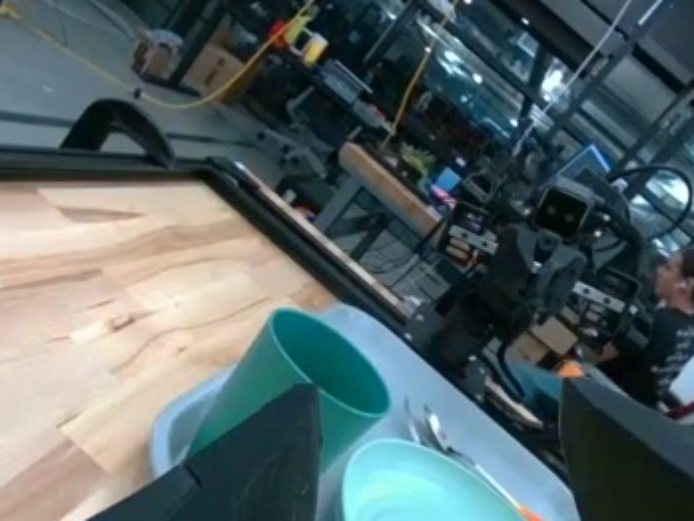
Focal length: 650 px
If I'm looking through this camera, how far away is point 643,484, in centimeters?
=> Point 643,484 sits about 7.5 centimeters away.
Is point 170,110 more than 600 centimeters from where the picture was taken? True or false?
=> false
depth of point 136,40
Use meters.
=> Estimated at 4.915 meters.
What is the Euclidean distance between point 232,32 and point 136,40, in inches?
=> My estimate is 30.7 inches.
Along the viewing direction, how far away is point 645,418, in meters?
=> Its depth is about 0.086 meters.
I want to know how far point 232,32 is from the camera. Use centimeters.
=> Looks like 467.7 centimeters.
